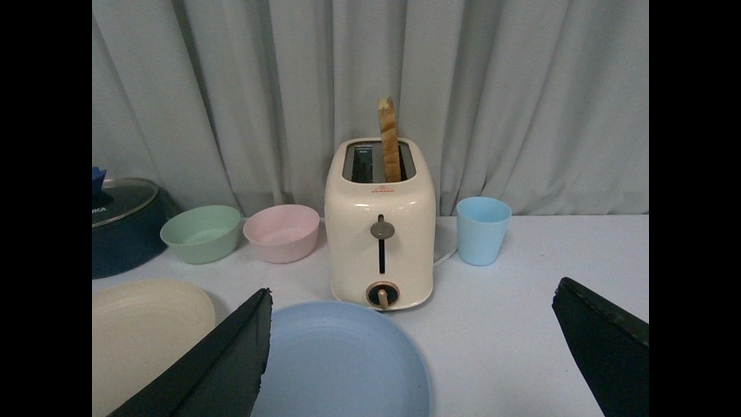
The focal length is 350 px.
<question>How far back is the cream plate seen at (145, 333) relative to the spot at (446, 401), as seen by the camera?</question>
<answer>~2.9 inches</answer>
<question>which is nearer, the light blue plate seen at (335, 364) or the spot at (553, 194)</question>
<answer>The light blue plate seen at (335, 364)</answer>
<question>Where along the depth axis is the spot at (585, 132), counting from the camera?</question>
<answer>~21.1 inches</answer>
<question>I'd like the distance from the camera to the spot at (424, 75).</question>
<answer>~19.0 inches</answer>
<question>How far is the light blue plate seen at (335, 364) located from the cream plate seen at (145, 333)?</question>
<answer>~9.3 inches</answer>
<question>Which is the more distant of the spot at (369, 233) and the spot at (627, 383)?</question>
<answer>The spot at (369, 233)</answer>
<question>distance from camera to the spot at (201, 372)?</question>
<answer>~2.7 inches</answer>
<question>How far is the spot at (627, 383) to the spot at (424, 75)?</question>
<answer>~18.5 inches</answer>
